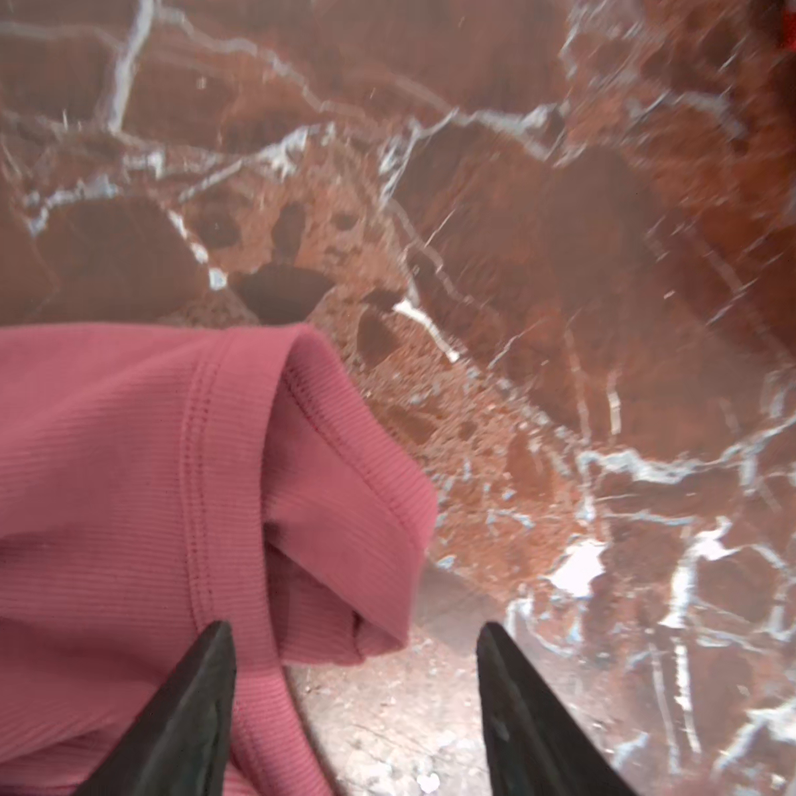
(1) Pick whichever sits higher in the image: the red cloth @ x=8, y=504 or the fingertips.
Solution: The red cloth @ x=8, y=504 is higher in the image.
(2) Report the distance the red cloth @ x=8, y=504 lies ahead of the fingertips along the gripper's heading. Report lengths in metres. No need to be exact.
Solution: I'd say 0.02 m.
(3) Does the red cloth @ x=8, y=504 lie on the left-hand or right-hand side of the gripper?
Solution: Easy: left.
